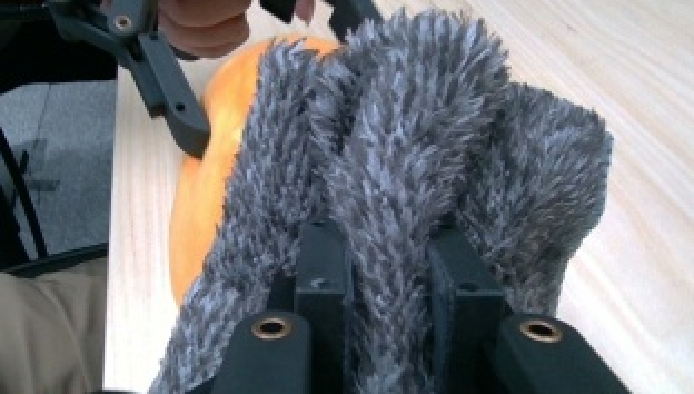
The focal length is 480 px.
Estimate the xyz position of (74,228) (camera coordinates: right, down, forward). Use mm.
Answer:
(-666, 76, 1147)

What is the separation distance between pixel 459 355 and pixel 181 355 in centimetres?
5.5

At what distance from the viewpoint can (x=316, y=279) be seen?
0.249ft

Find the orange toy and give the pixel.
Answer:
[201, 183]

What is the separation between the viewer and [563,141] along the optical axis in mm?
96

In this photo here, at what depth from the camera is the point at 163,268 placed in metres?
0.24

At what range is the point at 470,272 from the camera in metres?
0.08

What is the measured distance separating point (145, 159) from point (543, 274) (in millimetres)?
260

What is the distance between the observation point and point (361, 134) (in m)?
0.09

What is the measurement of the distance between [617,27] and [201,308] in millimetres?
398

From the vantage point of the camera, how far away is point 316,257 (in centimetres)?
8.2

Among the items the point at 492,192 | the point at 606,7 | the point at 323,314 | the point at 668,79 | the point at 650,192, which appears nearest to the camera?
the point at 323,314

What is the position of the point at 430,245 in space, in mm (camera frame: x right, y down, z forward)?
(15, 9, 86)

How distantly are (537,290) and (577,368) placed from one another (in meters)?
0.04

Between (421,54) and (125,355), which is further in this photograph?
(125,355)

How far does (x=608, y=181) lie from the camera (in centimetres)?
26.9

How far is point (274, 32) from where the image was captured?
40.0cm
